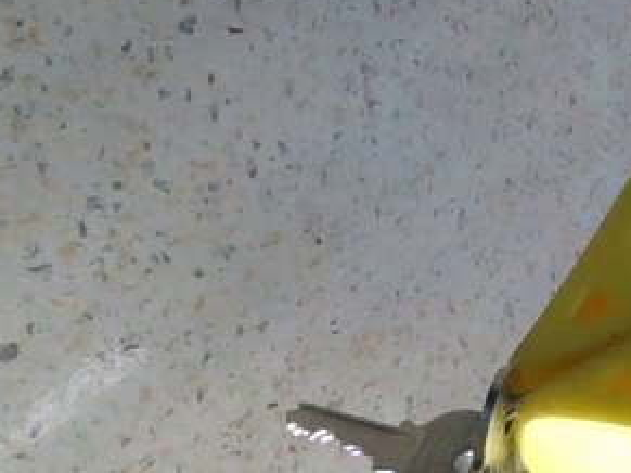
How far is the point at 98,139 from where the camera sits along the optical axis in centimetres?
16.4

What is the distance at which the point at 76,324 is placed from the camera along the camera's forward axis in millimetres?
167

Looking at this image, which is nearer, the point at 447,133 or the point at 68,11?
the point at 68,11

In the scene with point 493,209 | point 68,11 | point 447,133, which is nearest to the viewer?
point 68,11

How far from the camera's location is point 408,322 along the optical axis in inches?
9.40

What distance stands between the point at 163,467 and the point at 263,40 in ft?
0.310

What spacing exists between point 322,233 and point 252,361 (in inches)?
1.38

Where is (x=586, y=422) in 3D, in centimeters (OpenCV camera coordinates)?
(3.3, 2.2, 9.8)

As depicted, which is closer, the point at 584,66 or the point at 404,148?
the point at 404,148

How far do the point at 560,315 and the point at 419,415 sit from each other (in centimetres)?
14.6

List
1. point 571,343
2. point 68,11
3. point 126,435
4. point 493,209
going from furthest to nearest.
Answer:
point 493,209
point 126,435
point 68,11
point 571,343

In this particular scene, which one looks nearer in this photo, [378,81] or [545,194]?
[378,81]

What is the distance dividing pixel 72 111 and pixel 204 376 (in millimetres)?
64

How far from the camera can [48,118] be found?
0.515 ft

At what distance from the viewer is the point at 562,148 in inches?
11.29

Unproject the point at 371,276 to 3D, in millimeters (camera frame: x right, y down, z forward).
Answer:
(15, 11, 225)

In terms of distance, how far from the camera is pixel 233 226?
0.190 metres

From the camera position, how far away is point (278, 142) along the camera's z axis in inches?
7.70

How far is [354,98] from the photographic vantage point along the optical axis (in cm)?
21.1

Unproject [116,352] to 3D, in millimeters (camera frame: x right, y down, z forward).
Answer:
(-39, 23, 173)

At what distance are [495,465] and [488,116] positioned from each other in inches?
6.41

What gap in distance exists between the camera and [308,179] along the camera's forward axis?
0.668 ft
